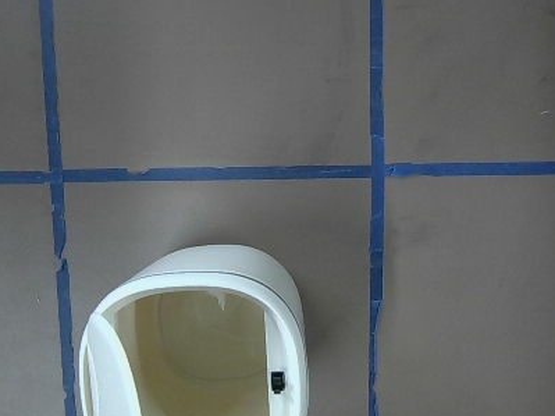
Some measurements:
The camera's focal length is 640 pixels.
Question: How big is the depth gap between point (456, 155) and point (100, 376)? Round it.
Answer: about 11 centimeters

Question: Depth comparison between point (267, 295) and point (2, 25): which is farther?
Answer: point (2, 25)

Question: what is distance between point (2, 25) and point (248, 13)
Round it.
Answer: about 18 centimeters

